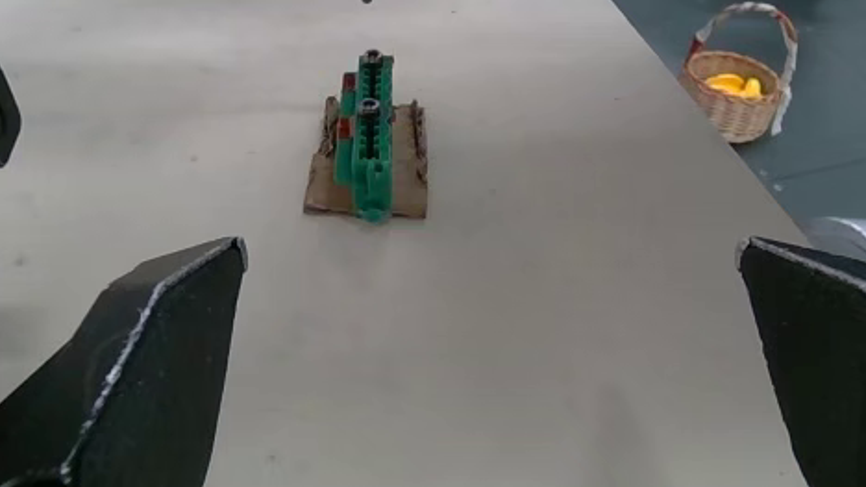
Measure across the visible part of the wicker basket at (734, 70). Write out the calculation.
Actual span ≈ 18.6 cm
Opposite edges: (685, 62), (791, 80)
Span in pixels = √((791 - 685)² + (80 - 62)²) = 108 px
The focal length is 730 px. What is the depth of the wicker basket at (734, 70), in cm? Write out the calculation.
Distance from the camera = focal length · actual span / span in pixels = 730 · 18.6 / 108 = 125.7 cm
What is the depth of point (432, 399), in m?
0.128
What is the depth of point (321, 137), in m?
0.180
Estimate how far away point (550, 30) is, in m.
0.223
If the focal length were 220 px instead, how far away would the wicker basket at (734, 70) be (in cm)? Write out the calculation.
Distance from the camera = focal length · actual span / span in pixels = 220 · 18.6 / 108 = 37.9 cm
